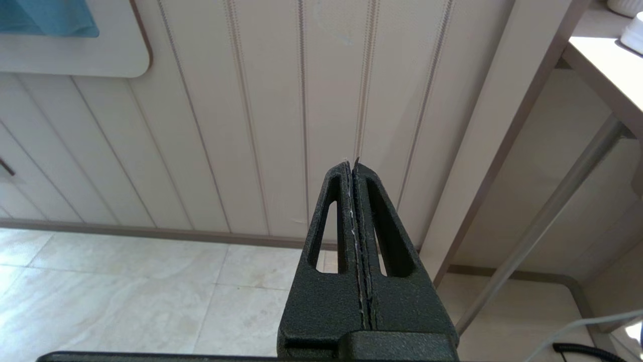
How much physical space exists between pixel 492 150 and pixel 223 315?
28.91 inches

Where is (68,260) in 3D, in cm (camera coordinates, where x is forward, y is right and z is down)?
(96.9, -75.4, 22.1)

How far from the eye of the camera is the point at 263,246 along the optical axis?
39.10 inches

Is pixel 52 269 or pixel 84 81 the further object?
pixel 52 269

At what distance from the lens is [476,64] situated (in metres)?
0.58

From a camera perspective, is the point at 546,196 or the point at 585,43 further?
the point at 546,196

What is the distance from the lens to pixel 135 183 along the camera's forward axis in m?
0.86

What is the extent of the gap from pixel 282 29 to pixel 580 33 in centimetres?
42.5

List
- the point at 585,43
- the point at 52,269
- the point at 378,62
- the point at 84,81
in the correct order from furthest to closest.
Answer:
the point at 52,269, the point at 84,81, the point at 378,62, the point at 585,43

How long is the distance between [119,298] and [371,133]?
0.80m

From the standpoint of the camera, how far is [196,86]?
0.65 metres

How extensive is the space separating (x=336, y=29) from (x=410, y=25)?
0.12 metres

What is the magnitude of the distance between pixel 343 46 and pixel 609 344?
0.97m

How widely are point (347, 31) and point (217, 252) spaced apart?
28.21 inches

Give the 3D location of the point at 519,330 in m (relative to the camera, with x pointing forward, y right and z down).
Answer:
(0.850, 0.520, 0.378)

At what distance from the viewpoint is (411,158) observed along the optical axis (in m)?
0.74

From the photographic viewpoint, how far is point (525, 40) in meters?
0.44

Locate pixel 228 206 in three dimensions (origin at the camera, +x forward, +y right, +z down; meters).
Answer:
(0.899, -0.256, 0.057)

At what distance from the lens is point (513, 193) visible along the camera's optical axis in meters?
0.75

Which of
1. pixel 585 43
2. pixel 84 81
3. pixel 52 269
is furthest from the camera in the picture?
pixel 52 269

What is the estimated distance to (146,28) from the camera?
0.58m

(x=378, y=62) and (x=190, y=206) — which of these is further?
(x=190, y=206)

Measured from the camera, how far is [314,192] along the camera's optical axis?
84.9cm
